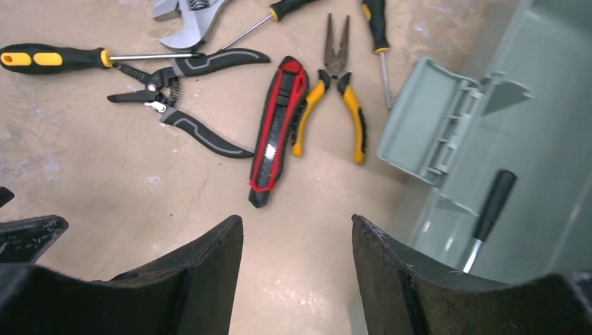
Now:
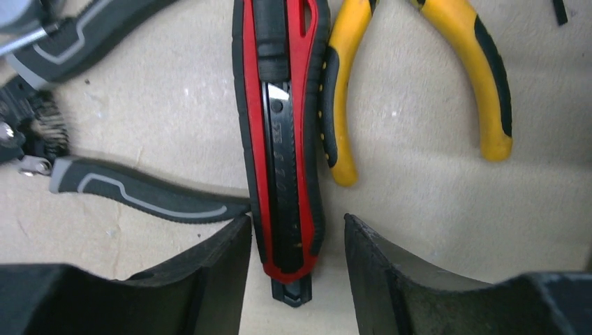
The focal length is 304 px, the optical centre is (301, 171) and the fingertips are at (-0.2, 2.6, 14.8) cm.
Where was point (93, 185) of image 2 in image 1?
[182, 123]
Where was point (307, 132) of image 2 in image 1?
[288, 128]
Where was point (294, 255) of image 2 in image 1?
[265, 179]
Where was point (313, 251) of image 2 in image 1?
[275, 179]
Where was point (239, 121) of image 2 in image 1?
[261, 117]
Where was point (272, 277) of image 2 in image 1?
[251, 187]
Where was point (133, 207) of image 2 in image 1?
[196, 139]
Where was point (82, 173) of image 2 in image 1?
[179, 116]
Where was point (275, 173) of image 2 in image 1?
[269, 141]
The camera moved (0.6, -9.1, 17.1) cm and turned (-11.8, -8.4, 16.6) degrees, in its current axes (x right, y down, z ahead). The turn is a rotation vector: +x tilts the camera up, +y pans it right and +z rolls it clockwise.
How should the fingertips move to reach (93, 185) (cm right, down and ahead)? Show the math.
Match in image 1: (182, 123)
Lens distortion: small
Corrected for the turn = (182, 123) rotated by (11.8, 8.4, -16.6) degrees = (209, 91)
Disparity in x = 209 - 93 = 116 px
Pixels from centre = 209 - 301 = -92 px
Depth = (focal length * move right - pixels from centre * move ahead) / disparity = (304 * 0.6 - (-92) * 17.1) / 116 = (182.4 - (-1573.2)) / 116 = 1755.6 / 116 = 15.1 cm
Right of the camera ~ -10.5 cm
Down from the camera ~ 0.7 cm
Offset = (right, down, depth) - fingertips = (-10.5, 0.7, 15.1) - (-0.2, 2.6, 14.8) = (-10.3, -1.9, 0.3) cm
Between the fingers? no
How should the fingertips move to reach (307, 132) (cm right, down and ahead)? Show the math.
Match in image 1: (288, 128)
Lens distortion: small
Corrected for the turn = (288, 128) rotated by (11.8, 8.4, -16.6) degrees = (311, 61)
Disparity in y = 61 - 132 = -71 px
Pixels from centre = 61 - 171 = -110 px
Depth = (focal length * move down - pixels from centre * move ahead) / disparity = (304 * (-9.1) - (-110) * 17.1) / (-71) = (-2766.4 - (-1881)) / (-71) = -885.4 / (-71) = 12.5 cm
Right of the camera = (x - centre x) * depth / focal length = (307 - 301) * 12.5 / 304 = 0.2 cm
Down from the camera = (y - centre y) * depth / focal length = (132 - 171) * 12.5 / 304 = -1.6 cm
Offset = (right, down, depth) - fingertips = (0.2, -1.6, 12.5) - (-0.2, 2.6, 14.8) = (0.4, -4.2, -2.3) cm
Between the fingers? no
